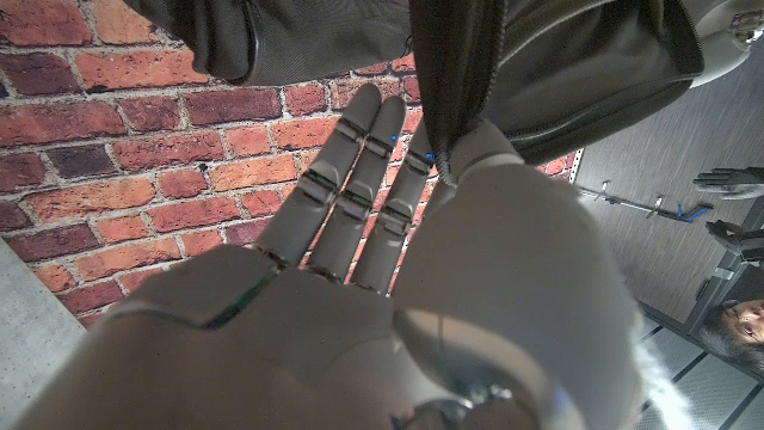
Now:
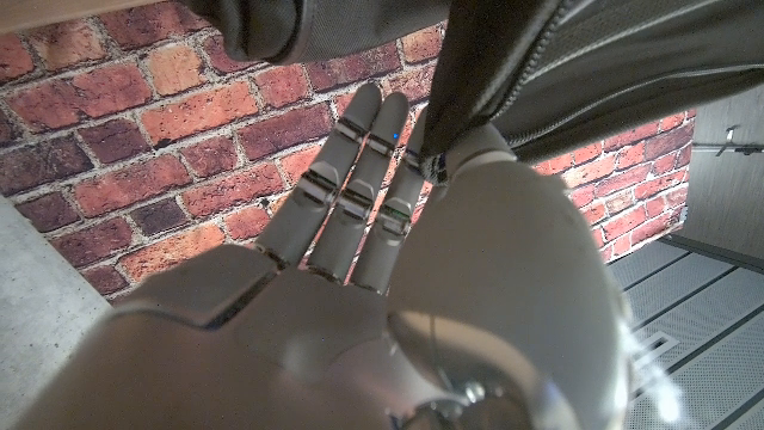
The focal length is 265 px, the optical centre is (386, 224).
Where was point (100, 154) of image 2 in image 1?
[19, 84]
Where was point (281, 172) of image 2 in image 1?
[223, 142]
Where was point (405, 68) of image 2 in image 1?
[352, 77]
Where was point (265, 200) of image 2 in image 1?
[204, 164]
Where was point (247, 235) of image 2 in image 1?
[180, 195]
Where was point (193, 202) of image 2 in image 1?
[125, 153]
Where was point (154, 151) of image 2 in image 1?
[86, 94]
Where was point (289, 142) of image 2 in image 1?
[235, 117]
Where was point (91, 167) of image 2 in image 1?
[5, 95]
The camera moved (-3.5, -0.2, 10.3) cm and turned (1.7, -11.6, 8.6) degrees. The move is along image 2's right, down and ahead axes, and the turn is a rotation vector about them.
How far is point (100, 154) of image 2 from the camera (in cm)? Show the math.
Same point in image 1: (19, 84)
Lens distortion: small, but non-square pixels can throw off triangulation
Depth ≈ 46.7 cm
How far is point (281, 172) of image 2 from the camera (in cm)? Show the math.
Same point in image 1: (223, 142)
Lens distortion: small
Corrected for the turn = (223, 142) rotated by (-1.7, 11.6, -8.6) degrees = (282, 177)
Disparity in y = 177 − 172 = 5 px, too small to triangulate
Depth ≈ 55.4 cm
